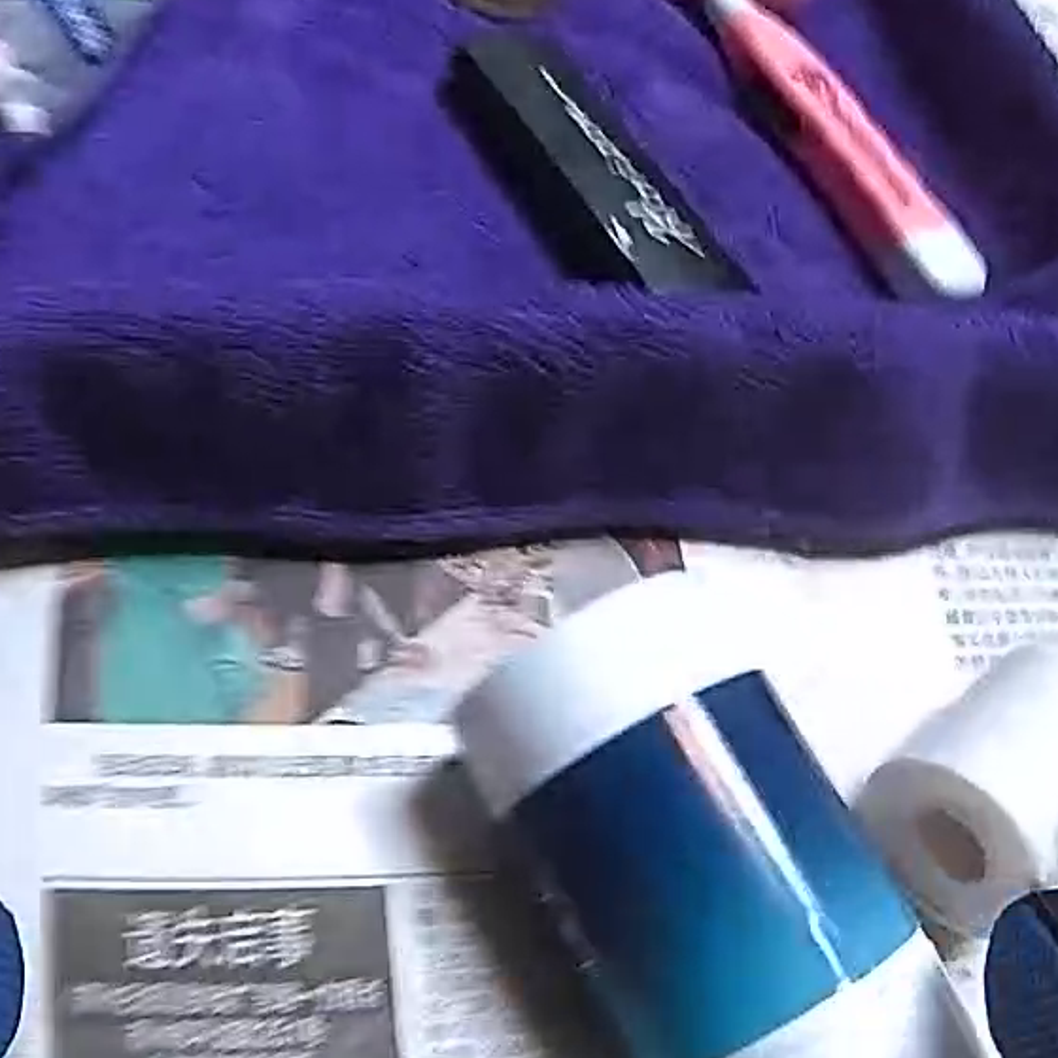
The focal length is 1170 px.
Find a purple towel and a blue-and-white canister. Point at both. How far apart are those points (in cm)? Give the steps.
Purple towel: at (238, 314), depth ~ 12.7 cm
Blue-and-white canister: at (724, 917), depth ~ 11.1 cm
Difference in the image plane ~ 8.2 cm
Depth difference = 12.7 - 11.1 = 1.6 cm
Total distance = sqrt(difference in the image plane**2 + depth difference**2) = sqrt(8.2**2 + 1.6**2) = 8.4 cm
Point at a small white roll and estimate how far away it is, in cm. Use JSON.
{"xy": [998, 811], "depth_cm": 12.9}
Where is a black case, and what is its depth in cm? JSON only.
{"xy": [597, 167], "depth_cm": 18.2}
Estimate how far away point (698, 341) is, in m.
0.14
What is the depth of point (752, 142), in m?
0.21
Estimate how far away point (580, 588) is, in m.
0.16
